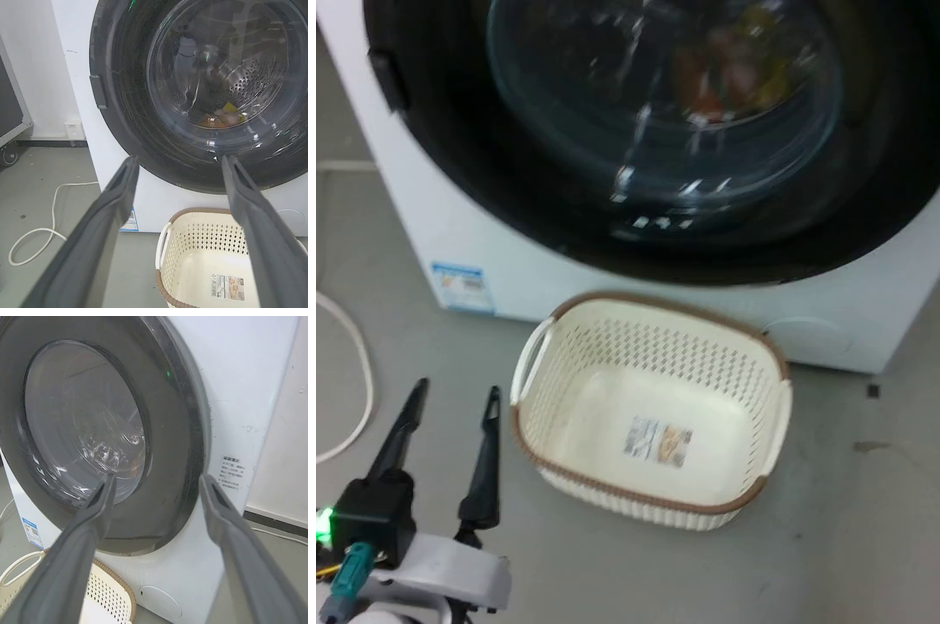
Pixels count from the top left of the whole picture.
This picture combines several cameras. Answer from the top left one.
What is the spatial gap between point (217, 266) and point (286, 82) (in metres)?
0.490

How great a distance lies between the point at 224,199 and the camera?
52.4 cm

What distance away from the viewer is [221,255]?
573 millimetres

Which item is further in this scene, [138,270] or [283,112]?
[138,270]

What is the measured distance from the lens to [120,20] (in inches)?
13.37

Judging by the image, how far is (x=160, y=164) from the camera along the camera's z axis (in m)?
0.453

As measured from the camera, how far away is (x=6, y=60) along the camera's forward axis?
39.64 inches

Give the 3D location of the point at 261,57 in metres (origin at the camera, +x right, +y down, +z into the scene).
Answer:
(0.208, -0.187, 0.371)

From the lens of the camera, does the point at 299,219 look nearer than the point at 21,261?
Yes

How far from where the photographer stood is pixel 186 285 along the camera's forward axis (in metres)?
0.526

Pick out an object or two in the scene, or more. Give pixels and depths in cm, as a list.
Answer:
- door [240,85]: 40.9 cm

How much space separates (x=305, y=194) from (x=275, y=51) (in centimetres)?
35.3

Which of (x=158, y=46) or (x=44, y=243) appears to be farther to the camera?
(x=44, y=243)

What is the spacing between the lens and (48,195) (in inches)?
35.62

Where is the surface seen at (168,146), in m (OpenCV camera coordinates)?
(0.031, -0.014, 0.443)

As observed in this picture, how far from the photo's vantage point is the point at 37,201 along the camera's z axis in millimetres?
884

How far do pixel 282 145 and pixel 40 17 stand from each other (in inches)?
41.40

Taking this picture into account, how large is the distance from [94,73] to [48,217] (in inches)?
24.36
